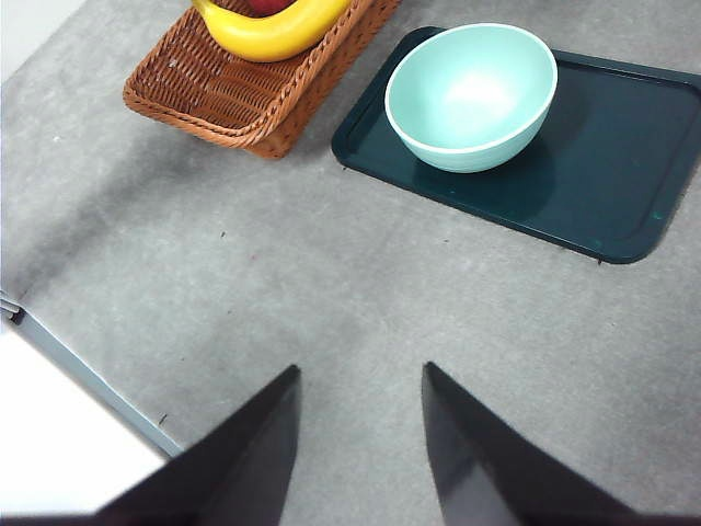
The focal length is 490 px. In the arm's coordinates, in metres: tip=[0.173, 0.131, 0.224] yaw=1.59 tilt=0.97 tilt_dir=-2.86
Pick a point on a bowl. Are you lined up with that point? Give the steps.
Bowl: at (471, 98)
Spot straight below the gripper: (477, 487)
Offset right in the image ≈ 0.031 m
Offset up in the image ≈ 0.285 m
Image right, in the arm's axes = (cos(yaw), sin(yaw)) = (cos(1.59), sin(1.59)) = (-0.019, 1.000)
Image up, in the arm's axes = (-sin(yaw), cos(yaw)) = (-1.000, -0.019)
Move = offset right × image right + offset up × image up = 0.031 × (-0.019, 1.000) + 0.285 × (-1.000, -0.019) = (-0.286, 0.026) m
Goal = tip + move = (0.173, 0.131) + (-0.286, 0.026) = (-0.113, 0.157) m
Distance to move = √((-0.286)² + 0.026²) = 0.287 m
Lined up (within 0.02 m)? 0.287 ≥ 0.02, so no
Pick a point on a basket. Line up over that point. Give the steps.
Basket: at (242, 100)
Spot straight below the gripper: (477, 487)
Offset right in the image ≈ -0.189 m
Offset up in the image ≈ 0.362 m
Image right, in the arm's axes = (cos(yaw), sin(yaw)) = (cos(1.59), sin(1.59)) = (-0.019, 1.000)
Image up, in the arm's axes = (-sin(yaw), cos(yaw)) = (-1.000, -0.019)
Move = offset right × image right + offset up × image up = -0.189 × (-0.019, 1.000) + 0.362 × (-1.000, -0.019) = (-0.358, -0.196) m
Goal = tip + move = (0.173, 0.131) + (-0.358, -0.196) = (-0.185, -0.065) m
Distance to move = √((-0.358)² + (-0.196)²) = 0.408 m
Lined up before the move (within 0.02 m)? 0.408 ≥ 0.02, so no
